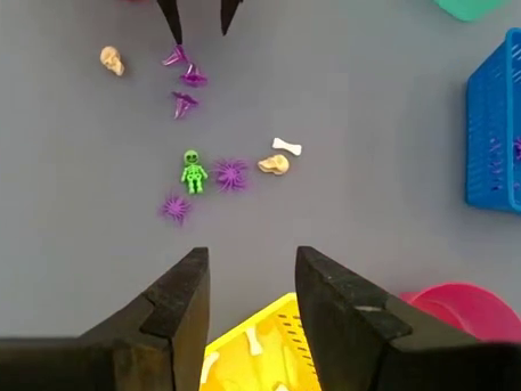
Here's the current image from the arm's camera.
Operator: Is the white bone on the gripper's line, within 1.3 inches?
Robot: no
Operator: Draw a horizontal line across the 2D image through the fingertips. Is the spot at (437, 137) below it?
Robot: no
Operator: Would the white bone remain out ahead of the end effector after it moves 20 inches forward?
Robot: no
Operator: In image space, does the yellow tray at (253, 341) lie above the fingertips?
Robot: no
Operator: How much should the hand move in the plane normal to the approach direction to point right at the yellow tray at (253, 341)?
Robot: 0.6 inches to the right; 5.7 inches down
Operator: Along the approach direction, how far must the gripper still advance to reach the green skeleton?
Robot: 7.5 inches
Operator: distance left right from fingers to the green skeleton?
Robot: 1.3 inches to the left
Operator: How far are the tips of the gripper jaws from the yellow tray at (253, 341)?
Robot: 7.9 inches
